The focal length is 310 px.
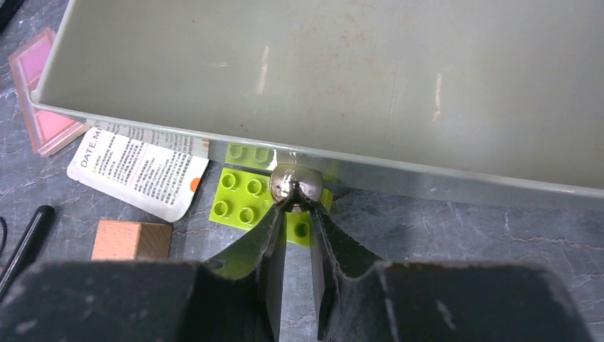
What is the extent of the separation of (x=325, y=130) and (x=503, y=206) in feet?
0.33

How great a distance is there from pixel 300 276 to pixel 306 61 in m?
0.12

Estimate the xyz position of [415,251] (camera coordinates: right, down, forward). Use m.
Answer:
(0.061, 0.042, 0.163)

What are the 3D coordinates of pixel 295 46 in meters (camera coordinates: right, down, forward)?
(-0.003, -0.076, 0.185)

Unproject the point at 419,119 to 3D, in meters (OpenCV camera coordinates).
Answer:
(0.064, -0.029, 0.167)

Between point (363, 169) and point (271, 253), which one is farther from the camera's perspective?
point (363, 169)

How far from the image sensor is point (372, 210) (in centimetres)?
17.2

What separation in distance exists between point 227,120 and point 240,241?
0.10 metres

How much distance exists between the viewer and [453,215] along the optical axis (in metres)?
0.16

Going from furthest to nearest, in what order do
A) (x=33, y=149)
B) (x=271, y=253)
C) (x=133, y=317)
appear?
(x=33, y=149), (x=271, y=253), (x=133, y=317)

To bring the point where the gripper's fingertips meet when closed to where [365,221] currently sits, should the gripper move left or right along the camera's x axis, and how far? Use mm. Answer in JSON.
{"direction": "right", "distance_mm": 38}

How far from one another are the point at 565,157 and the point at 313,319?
0.15 metres

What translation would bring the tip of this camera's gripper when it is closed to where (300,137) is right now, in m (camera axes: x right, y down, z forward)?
(0.001, -0.037, 0.029)

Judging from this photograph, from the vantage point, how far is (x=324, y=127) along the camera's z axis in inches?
6.93

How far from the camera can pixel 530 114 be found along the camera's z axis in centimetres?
15.8

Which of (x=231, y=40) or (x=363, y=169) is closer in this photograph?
(x=363, y=169)

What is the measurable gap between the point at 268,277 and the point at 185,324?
3.9cm

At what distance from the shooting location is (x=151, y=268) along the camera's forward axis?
3.4 centimetres

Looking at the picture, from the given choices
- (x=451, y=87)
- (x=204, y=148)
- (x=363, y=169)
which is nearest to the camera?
(x=363, y=169)

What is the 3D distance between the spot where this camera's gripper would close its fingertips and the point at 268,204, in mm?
23

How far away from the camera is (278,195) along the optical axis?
13.2 centimetres

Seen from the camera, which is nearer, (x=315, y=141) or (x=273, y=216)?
(x=273, y=216)

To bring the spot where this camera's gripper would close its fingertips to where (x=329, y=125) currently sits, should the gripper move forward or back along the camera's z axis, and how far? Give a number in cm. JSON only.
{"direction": "forward", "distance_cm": 2.6}

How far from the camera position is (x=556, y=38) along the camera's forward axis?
163 millimetres

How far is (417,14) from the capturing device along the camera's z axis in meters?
0.17

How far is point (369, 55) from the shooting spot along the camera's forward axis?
17.6 centimetres
